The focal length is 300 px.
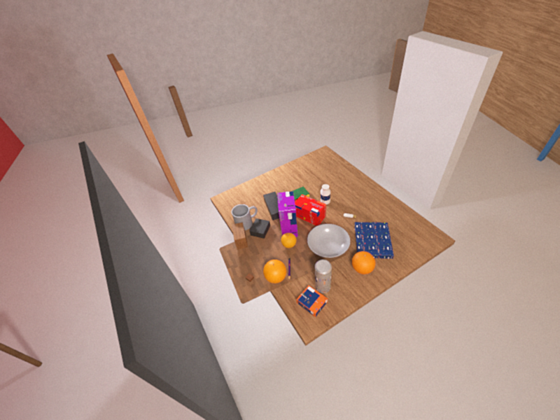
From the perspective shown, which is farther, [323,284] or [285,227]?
[285,227]

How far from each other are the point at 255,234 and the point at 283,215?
0.178m

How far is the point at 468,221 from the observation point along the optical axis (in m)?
2.123

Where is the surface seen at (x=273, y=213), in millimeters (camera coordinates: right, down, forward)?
(-28, 13, 1263)

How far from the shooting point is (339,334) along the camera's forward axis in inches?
65.74

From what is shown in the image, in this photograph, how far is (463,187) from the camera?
2354 millimetres

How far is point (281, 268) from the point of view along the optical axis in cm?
103.6

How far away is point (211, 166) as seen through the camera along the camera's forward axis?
2.864 meters

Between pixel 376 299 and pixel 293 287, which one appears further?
pixel 376 299

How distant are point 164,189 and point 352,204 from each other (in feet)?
6.405

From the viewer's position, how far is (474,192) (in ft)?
7.584

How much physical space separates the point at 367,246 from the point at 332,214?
0.723 feet

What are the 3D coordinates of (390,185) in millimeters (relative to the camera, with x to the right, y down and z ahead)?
(907, -199, 2449)

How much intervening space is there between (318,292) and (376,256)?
26.7 centimetres

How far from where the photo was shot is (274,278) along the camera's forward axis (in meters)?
1.026

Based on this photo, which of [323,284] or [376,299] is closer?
[323,284]

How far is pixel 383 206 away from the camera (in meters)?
1.285
